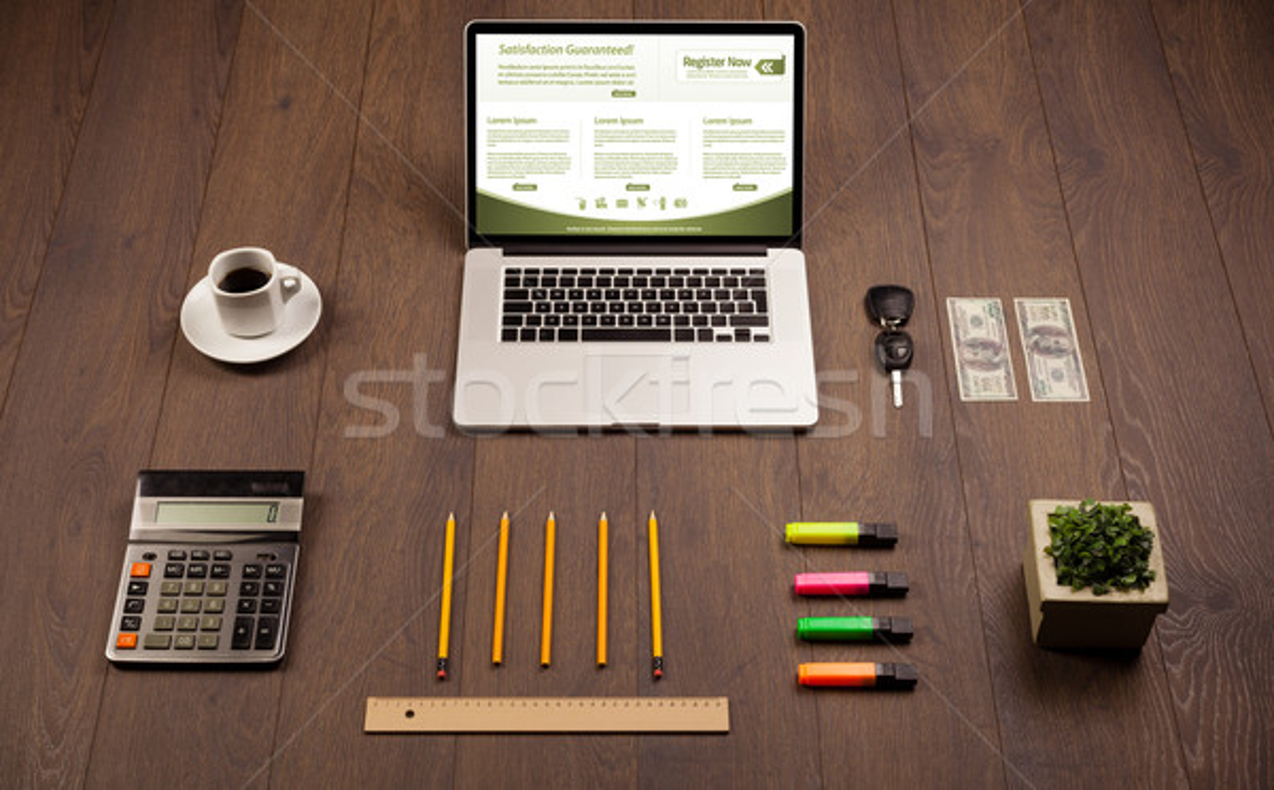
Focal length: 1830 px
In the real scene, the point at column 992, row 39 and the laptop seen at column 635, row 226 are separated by 0.54 m, point to point.
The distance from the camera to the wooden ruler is 1.62 m.
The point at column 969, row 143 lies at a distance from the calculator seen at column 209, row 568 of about 0.94 m.
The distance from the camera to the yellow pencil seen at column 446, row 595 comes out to 1.68 m.
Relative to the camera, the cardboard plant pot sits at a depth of 1.59 m.
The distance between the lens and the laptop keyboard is 1.85 m.
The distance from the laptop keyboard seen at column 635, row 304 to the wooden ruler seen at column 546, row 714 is 0.44 m.
